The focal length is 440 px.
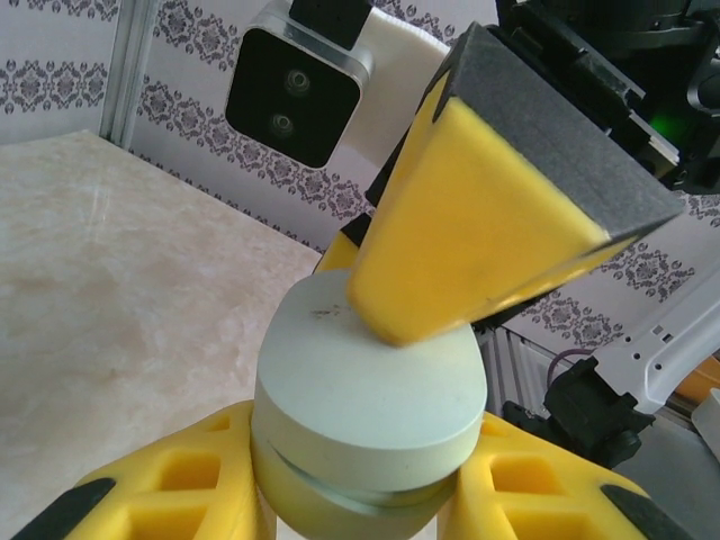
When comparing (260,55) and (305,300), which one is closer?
(305,300)

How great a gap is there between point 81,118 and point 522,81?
80.1cm

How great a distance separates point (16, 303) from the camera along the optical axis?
1.275 feet

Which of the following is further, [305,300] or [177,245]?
[177,245]

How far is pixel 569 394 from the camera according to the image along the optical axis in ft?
1.439

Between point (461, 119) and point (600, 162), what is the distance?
1.20 inches

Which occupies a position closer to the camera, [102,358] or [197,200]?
[102,358]

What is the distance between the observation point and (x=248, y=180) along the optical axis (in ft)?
2.520

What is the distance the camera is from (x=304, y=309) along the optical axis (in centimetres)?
8.3

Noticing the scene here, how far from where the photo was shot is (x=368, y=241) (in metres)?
0.077

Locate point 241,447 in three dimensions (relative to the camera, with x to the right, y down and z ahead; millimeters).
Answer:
(-18, 28, 72)

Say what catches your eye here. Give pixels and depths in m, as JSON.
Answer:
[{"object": "pale green case", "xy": [371, 404], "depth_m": 0.065}]

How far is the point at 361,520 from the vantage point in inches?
2.64

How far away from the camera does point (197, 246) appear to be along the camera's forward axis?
580mm

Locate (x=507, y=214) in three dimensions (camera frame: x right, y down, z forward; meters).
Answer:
(0.023, -0.009, 0.066)

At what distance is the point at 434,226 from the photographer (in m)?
0.070

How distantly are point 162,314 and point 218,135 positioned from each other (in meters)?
0.403

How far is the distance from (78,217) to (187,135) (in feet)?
0.968
